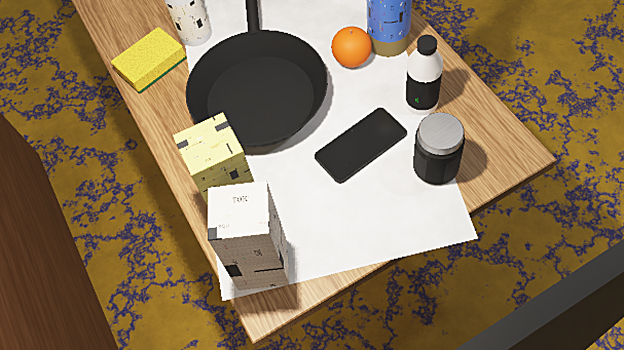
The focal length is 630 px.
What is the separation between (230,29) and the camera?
117.5 centimetres

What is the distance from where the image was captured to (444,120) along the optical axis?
2.980 feet

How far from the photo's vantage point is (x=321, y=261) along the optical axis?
3.068 ft

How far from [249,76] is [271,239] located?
426 millimetres

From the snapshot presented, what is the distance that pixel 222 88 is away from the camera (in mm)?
1103

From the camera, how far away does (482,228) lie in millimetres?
1638

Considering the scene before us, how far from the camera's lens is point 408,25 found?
1061 millimetres

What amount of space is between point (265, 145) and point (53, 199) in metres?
0.985

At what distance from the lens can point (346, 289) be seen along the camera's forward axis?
36.41 inches

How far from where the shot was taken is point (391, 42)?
107.3 centimetres

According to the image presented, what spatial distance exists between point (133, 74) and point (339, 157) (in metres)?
0.396

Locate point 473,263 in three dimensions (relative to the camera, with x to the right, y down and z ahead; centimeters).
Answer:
(41.1, 22.5, 159.6)

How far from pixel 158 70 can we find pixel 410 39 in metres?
0.453

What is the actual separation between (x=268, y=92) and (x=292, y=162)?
14.7 cm

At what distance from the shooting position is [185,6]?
107.4 cm

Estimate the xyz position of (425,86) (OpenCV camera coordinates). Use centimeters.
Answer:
(17.6, -13.8, 97.1)

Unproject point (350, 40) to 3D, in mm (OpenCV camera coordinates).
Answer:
(64, -227, 1052)
